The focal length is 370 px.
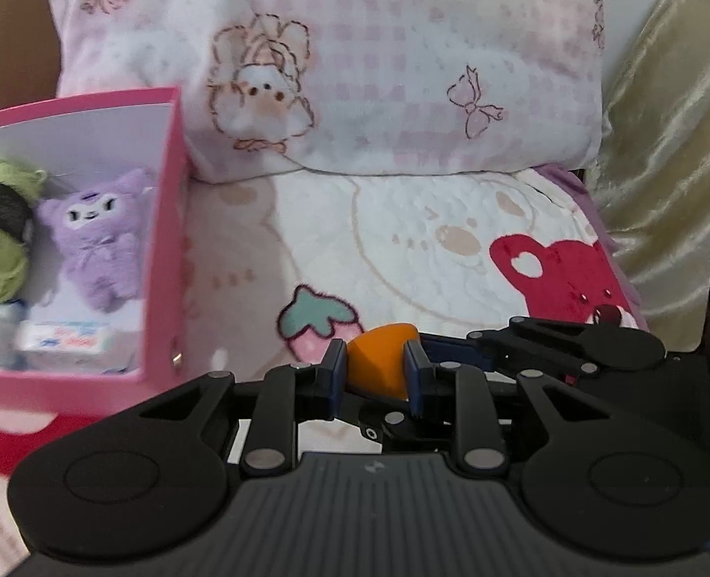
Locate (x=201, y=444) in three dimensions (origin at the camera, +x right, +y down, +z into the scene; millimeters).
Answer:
(-30, 30, 64)

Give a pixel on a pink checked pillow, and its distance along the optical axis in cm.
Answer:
(393, 79), 30.6 cm

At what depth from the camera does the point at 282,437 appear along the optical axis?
0.070 meters

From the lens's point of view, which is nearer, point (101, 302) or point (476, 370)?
point (476, 370)

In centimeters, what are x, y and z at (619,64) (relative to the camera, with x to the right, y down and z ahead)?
(56.8, -47.1, 54.4)

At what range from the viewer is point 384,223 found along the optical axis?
1.121 ft

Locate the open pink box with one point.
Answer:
[165, 235]

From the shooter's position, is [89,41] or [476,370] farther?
[89,41]

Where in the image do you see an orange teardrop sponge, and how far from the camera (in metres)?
[379,364], 0.159 metres

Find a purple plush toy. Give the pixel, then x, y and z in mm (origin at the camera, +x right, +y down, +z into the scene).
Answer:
(100, 245), at (-188, -28, 228)

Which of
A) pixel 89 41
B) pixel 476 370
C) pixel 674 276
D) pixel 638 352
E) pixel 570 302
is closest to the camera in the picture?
pixel 476 370

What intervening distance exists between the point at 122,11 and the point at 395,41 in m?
0.253

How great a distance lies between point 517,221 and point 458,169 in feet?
0.288

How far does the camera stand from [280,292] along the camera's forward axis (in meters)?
0.287

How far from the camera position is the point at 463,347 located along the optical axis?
0.579 feet

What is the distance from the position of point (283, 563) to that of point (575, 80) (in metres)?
0.503

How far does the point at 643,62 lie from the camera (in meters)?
0.492

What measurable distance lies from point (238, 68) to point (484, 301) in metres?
0.294

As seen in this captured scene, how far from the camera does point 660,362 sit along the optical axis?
0.120 metres

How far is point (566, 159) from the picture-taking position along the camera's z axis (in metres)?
0.414

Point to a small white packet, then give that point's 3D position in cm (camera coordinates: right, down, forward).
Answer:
(64, 337), at (-18.6, 3.5, 18.5)

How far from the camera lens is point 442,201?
0.373m

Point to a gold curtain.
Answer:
(684, 129)
